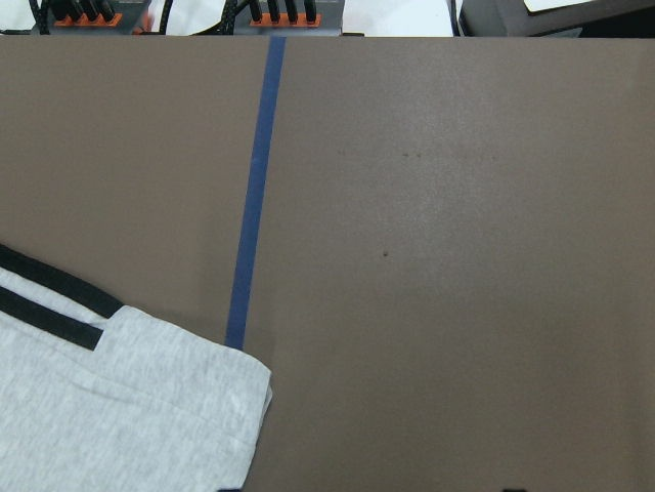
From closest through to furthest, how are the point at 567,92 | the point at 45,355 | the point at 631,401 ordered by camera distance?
the point at 631,401 → the point at 45,355 → the point at 567,92

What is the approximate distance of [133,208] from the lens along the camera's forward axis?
277mm

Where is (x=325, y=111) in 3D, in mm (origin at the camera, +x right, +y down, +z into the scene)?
(-2, -80, 284)

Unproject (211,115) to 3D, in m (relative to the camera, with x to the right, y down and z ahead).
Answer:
(-0.072, -0.079, 0.289)

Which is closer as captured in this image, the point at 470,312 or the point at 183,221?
the point at 470,312

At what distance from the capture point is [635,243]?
0.247 metres

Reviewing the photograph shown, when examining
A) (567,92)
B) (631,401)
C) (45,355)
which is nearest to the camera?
(631,401)

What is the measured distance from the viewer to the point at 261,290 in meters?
0.258

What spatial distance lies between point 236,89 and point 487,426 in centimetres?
23.6

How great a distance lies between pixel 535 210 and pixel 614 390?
0.097m

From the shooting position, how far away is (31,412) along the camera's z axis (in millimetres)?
241

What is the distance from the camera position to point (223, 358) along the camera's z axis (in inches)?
9.70

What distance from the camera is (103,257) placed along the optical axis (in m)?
0.270

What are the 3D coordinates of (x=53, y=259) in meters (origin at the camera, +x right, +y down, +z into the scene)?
(-0.158, 0.009, 0.272)

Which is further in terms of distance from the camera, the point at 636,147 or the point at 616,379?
the point at 636,147

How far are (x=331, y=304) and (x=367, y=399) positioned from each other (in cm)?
5.1

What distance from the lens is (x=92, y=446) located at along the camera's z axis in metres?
0.242

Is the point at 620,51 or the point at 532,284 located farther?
the point at 620,51

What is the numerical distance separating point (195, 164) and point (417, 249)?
13.9 centimetres

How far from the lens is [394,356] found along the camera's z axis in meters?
0.242

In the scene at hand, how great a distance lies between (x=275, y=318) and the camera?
25.3cm

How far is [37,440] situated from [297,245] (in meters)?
0.165

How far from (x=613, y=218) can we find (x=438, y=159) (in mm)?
97
